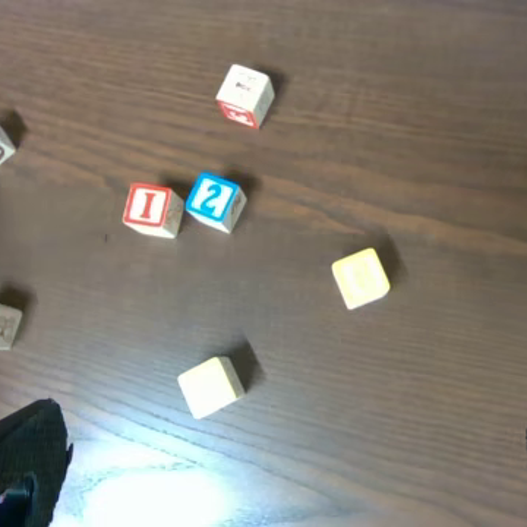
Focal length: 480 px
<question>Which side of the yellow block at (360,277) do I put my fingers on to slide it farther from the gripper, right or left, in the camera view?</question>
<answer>left</answer>
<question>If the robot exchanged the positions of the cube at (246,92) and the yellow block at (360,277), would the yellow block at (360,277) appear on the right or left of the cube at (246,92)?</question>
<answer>left</answer>
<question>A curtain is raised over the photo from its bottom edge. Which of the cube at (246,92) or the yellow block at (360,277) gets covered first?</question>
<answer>the yellow block</answer>
